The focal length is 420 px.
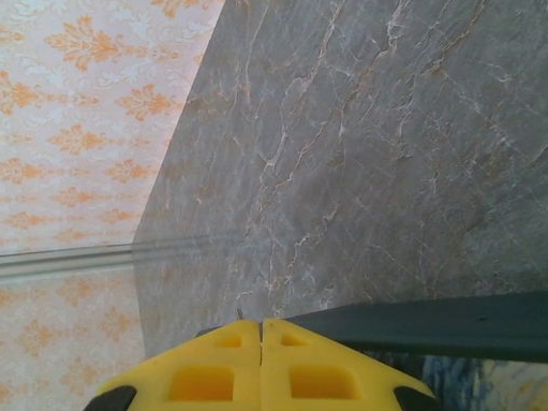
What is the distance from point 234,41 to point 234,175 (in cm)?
10.1

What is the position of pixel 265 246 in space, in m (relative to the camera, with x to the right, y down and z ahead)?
(-0.006, 0.027, 0.282)

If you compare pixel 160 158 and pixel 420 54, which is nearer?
pixel 420 54

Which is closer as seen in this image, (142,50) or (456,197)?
(456,197)

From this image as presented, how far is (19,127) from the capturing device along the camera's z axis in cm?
40.5

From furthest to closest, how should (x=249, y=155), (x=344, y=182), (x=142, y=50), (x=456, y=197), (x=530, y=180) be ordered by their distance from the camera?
(x=142, y=50)
(x=249, y=155)
(x=344, y=182)
(x=456, y=197)
(x=530, y=180)

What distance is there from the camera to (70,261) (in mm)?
721

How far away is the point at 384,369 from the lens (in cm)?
7.2

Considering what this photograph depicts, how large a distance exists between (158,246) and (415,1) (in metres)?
0.464

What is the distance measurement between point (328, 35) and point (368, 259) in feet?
0.367

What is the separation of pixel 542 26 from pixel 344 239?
12.0cm

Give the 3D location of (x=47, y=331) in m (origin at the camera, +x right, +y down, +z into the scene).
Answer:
(-0.371, 0.206, 0.686)

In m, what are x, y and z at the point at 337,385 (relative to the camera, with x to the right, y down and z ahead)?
(0.011, 0.031, 0.075)

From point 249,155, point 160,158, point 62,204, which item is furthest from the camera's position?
point 62,204

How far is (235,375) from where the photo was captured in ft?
0.233

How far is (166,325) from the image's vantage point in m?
0.531

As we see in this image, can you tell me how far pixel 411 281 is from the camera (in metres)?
0.172

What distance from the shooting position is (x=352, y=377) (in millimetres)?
72

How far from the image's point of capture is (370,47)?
0.182 meters

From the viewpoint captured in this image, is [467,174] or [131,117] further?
[131,117]

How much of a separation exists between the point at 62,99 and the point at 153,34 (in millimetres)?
116

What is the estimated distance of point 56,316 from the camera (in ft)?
2.294

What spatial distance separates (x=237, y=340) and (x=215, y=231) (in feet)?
0.928
